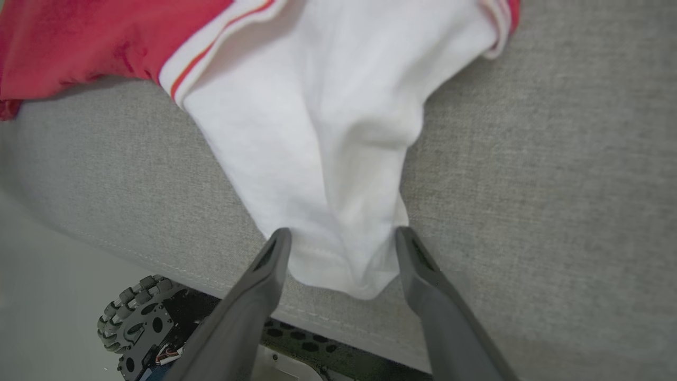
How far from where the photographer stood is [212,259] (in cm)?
15.2

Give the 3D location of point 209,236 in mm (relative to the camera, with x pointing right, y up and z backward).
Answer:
(-75, -28, -152)

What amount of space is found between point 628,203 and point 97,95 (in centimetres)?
28.1

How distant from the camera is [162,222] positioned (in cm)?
16.6

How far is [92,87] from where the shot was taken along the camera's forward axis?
0.18 m

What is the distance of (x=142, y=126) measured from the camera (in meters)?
0.16

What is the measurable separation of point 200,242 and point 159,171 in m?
0.05

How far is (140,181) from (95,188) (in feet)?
0.18

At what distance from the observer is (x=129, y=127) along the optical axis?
0.17 meters

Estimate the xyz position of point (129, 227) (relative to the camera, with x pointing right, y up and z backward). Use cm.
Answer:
(-14.6, -2.7, -18.0)

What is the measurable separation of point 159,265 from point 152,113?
9.8cm

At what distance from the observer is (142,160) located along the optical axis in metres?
0.17

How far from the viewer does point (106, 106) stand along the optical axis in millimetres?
172

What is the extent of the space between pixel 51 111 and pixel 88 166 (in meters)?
0.06

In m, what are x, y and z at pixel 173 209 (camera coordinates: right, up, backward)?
(-0.102, -0.013, -0.161)

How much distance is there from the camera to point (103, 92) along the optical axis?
0.17m

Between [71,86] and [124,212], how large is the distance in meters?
0.10

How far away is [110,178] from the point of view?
0.18m
